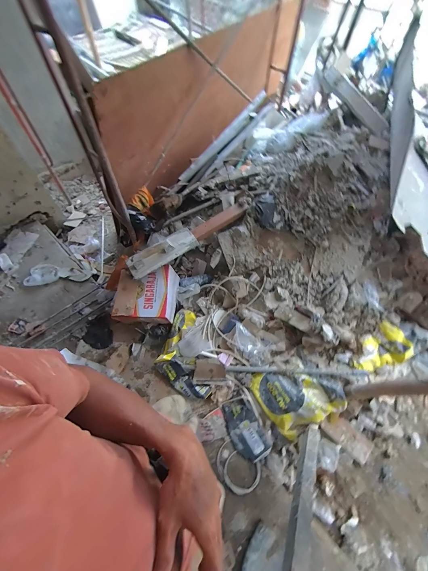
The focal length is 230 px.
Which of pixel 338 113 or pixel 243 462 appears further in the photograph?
pixel 338 113

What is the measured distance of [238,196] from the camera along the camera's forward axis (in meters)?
1.422

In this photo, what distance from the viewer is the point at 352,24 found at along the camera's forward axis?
5.502 feet

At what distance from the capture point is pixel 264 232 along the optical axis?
4.493ft

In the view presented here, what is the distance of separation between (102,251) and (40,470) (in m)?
1.985

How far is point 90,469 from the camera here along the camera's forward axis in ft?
0.749

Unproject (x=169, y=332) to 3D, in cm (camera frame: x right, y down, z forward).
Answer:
(-25.9, 27.1, 136.2)

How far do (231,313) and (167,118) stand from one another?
122.9 cm

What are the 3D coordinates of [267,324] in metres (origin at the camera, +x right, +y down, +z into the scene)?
(0.304, 0.221, 1.345)

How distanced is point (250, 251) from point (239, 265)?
0.101 meters

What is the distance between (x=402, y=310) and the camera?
146.6cm

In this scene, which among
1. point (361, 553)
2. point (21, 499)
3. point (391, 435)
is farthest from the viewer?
point (391, 435)

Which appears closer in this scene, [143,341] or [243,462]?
[243,462]

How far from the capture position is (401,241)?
1357mm

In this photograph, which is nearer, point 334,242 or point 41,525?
point 41,525

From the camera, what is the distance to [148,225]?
5.091 ft

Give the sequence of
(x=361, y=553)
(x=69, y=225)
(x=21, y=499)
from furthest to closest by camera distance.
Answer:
(x=69, y=225) → (x=361, y=553) → (x=21, y=499)

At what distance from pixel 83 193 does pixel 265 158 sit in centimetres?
190.1

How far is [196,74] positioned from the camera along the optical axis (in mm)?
1262

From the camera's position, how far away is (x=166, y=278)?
48.78 inches

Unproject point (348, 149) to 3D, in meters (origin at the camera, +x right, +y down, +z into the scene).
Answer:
(0.738, -0.749, 1.292)

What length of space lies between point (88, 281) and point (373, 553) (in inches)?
85.02

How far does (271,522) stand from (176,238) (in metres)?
1.409
